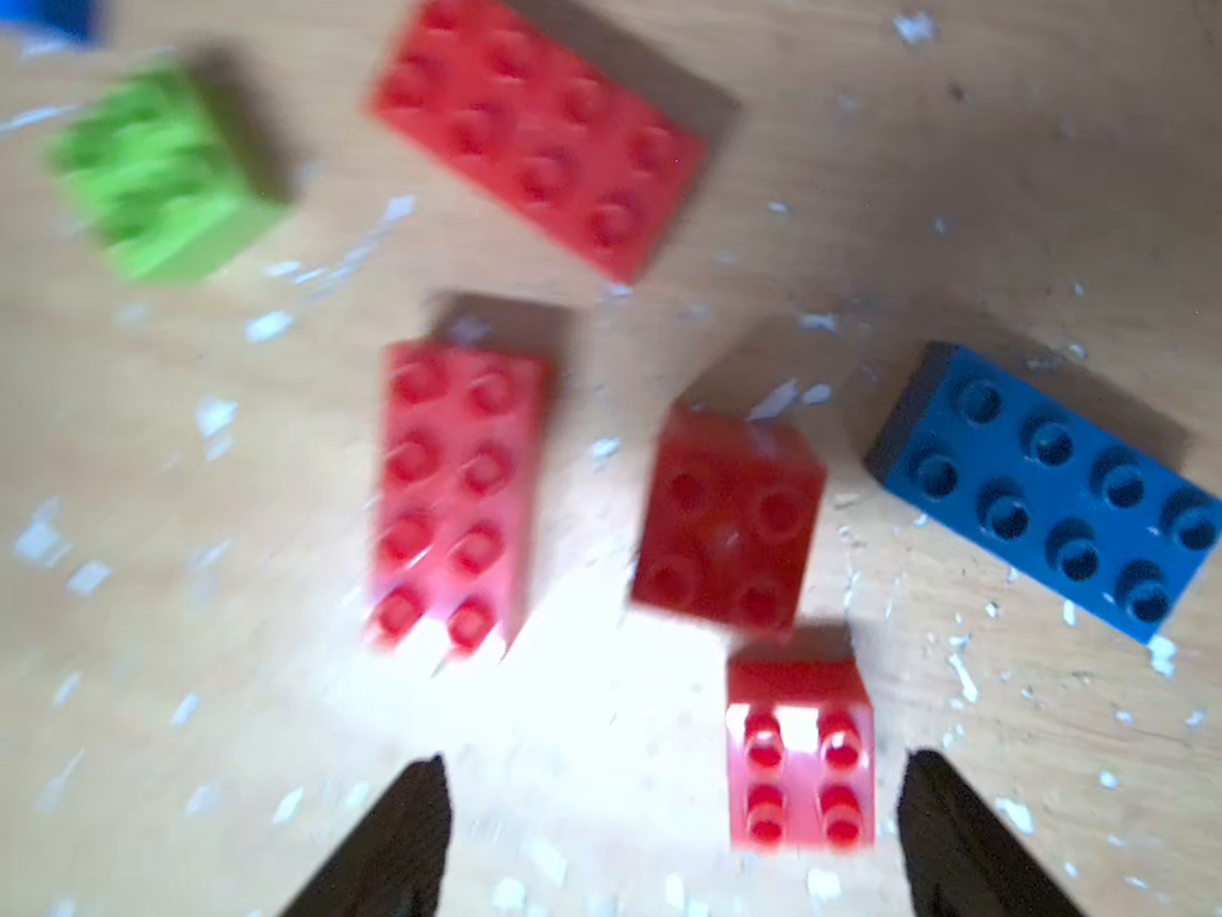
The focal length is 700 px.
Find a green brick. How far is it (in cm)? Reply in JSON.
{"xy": [154, 175], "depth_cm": 14.7}
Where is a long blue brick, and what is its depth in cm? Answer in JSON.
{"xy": [1028, 477], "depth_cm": 14.1}
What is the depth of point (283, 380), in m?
0.170
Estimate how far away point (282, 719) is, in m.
0.180
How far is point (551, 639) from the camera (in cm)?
17.2
